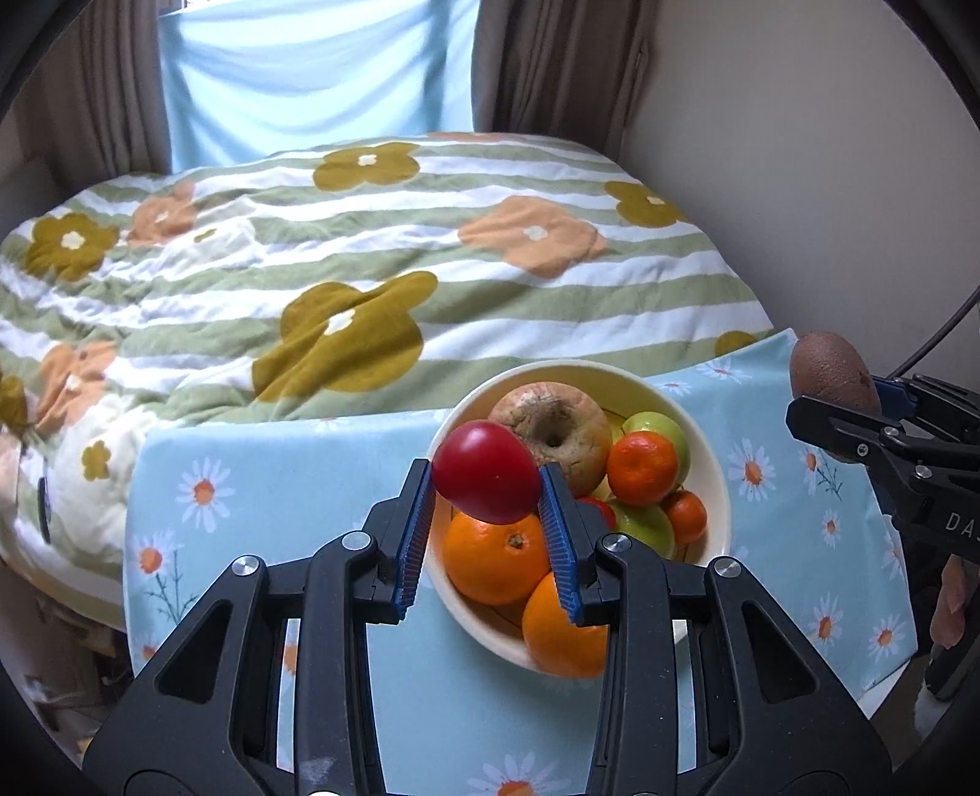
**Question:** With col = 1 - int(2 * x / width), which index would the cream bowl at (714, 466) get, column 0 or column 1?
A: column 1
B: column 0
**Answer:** B

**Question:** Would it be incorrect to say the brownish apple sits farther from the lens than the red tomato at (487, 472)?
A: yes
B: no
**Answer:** B

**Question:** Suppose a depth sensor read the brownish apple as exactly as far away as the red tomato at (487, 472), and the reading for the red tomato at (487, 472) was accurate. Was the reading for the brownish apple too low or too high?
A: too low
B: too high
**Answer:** A

